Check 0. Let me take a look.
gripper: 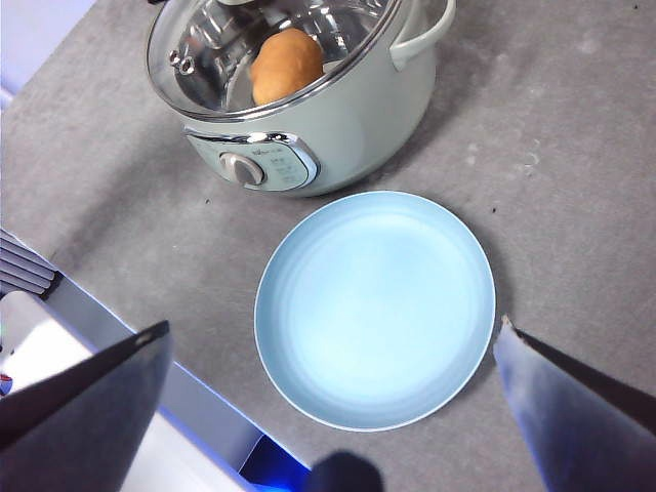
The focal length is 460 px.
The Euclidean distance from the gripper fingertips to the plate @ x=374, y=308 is 10.3 inches.
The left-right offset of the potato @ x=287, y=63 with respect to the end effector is 1.6 inches left.
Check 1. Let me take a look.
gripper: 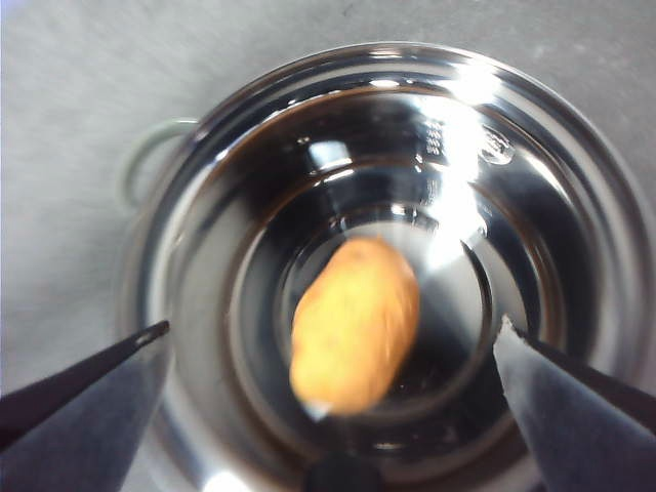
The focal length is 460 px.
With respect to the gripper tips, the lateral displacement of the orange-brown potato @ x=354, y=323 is 0.4 inches right.
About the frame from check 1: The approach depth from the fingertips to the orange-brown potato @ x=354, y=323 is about 3.2 inches.
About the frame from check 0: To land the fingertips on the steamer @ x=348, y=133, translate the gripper 0.4 inches right, 0.8 inches up and 10.5 inches forward.
